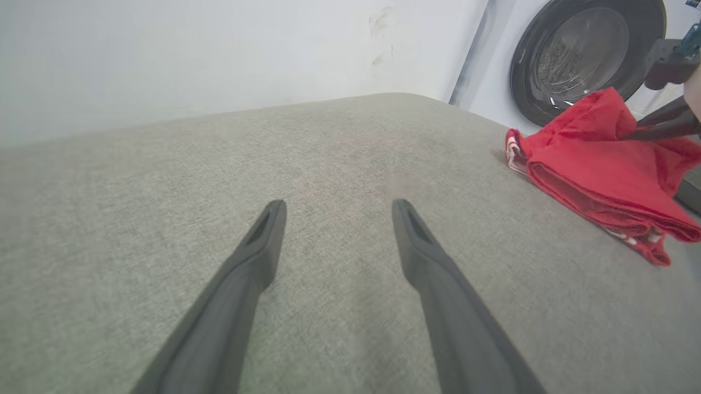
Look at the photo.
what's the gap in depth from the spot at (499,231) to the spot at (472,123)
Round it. The spot at (472,123) is farther by 24 centimeters.
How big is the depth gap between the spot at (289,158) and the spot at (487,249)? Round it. The spot at (289,158) sits 5 centimeters further back.
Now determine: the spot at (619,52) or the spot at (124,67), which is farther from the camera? The spot at (619,52) lies farther out.
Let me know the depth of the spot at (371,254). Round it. It's roughly 17 centimeters from the lens.
